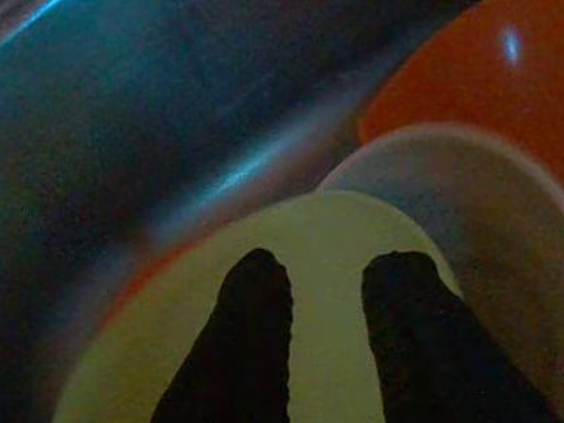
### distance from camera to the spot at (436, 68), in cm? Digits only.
32.3

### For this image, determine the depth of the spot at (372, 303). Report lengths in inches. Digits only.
3.5

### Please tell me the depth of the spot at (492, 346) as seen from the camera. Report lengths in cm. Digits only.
6.8

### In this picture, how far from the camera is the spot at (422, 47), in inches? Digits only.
12.9

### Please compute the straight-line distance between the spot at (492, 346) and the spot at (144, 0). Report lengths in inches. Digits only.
11.2

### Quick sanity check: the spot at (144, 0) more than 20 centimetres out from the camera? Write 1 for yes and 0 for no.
1

